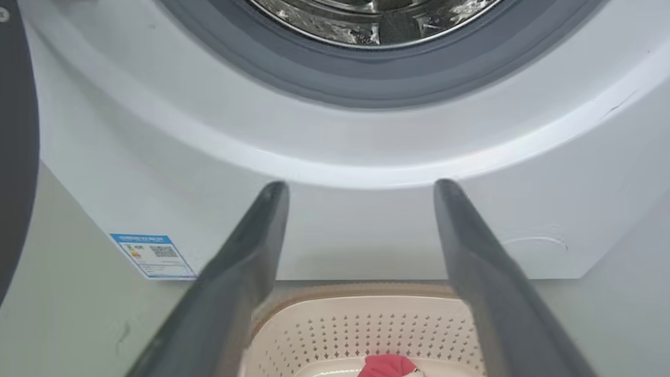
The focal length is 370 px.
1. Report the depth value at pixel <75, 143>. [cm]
32.8 centimeters or so.
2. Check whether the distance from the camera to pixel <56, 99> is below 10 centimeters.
no
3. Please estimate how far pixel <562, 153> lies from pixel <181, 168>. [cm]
I'd say 33.9 centimeters.
